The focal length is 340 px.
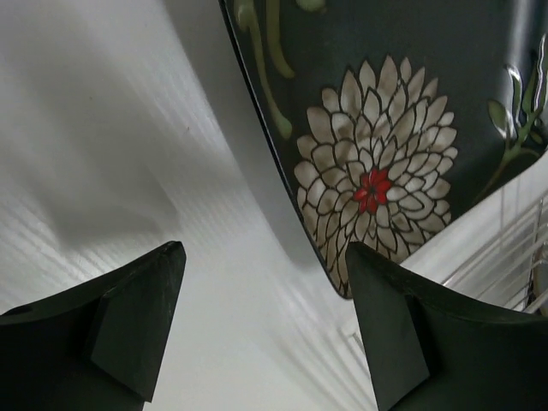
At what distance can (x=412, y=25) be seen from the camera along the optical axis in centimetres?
15.9

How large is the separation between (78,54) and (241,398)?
0.232m

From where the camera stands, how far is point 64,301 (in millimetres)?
81

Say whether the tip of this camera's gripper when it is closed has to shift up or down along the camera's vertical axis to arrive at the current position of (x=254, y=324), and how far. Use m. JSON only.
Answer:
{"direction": "down", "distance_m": 0.056}

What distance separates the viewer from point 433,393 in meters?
0.071

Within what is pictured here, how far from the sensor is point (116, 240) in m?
0.144

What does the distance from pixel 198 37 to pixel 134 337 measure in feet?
0.349

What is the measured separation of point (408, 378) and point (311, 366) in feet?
0.671

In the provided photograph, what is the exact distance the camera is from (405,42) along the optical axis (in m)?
0.161

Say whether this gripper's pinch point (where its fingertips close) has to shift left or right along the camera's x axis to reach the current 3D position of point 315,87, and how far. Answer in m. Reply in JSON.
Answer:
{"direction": "right", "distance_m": 0.023}

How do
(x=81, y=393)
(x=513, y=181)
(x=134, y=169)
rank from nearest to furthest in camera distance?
(x=81, y=393)
(x=134, y=169)
(x=513, y=181)

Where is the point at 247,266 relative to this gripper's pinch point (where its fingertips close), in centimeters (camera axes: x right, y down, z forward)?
(-1.1, 1.5, 3.8)

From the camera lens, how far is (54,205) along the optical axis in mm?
126

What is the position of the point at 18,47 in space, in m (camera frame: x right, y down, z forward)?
(-0.079, -0.050, 0.102)

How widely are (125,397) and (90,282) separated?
3.4cm

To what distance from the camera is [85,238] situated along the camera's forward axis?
137 mm

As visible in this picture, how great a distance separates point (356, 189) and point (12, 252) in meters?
0.158

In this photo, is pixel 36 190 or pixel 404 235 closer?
pixel 36 190

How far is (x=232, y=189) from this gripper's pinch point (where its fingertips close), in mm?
32

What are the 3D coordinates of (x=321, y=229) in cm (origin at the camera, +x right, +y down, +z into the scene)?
(2.4, 1.0, 17.7)

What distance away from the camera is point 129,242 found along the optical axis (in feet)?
0.482

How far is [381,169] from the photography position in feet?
0.618

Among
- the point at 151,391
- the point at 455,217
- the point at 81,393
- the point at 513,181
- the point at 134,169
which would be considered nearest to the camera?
the point at 81,393

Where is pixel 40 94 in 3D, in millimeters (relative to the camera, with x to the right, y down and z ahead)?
(-78, -38, 109)

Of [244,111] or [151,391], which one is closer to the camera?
[151,391]

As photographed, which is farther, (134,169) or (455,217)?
(455,217)

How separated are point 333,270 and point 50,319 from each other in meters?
0.145
